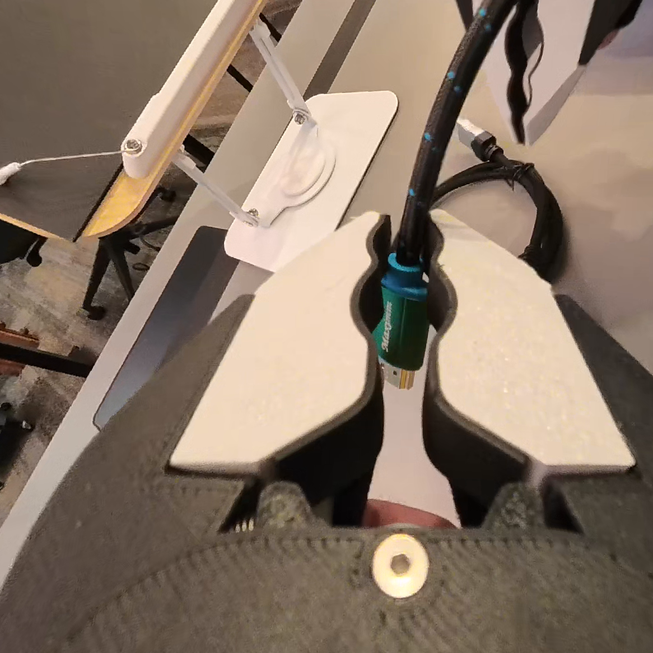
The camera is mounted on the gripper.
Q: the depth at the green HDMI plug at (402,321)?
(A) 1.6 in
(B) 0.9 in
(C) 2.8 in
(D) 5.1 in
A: D
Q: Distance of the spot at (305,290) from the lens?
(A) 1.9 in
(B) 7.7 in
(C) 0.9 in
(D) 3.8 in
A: D
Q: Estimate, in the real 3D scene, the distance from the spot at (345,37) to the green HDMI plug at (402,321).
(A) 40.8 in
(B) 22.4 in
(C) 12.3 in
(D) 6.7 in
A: B
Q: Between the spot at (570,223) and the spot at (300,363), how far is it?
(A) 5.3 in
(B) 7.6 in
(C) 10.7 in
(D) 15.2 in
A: C
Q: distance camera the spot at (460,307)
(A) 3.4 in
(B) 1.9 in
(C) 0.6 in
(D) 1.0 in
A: A
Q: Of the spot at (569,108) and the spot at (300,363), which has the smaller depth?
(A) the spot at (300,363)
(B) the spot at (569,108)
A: A
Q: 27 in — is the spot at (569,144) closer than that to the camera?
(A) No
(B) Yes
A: B
